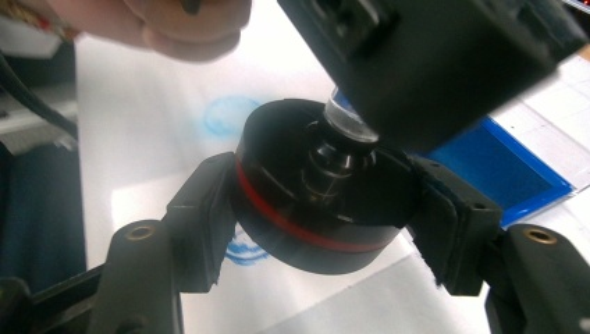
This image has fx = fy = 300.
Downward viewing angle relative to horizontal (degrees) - 51°
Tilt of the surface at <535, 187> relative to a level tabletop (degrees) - 2°
